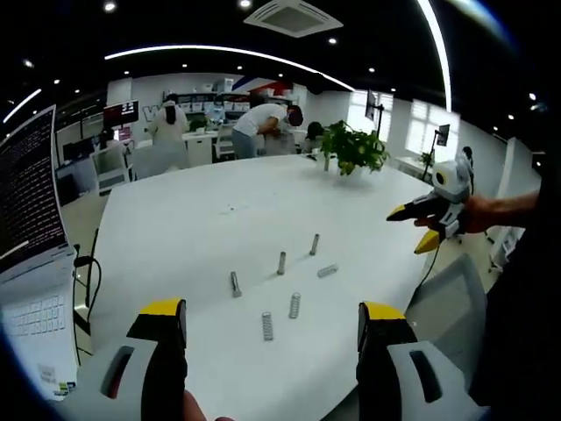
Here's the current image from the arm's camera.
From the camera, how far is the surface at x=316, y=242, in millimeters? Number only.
432

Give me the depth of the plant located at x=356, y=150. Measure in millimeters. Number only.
789

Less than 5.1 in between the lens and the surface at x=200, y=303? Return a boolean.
False

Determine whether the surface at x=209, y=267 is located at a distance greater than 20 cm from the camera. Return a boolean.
True

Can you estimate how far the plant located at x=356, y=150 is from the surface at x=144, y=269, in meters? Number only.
0.939

